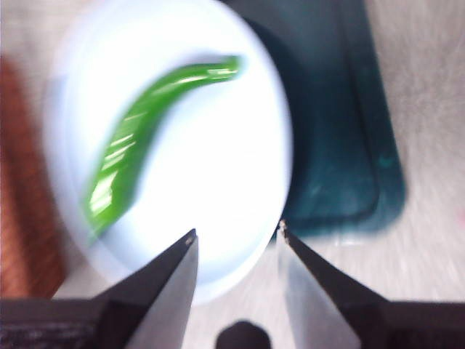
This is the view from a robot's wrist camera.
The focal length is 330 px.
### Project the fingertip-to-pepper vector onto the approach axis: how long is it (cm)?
11

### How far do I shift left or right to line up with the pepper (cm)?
9 to the left

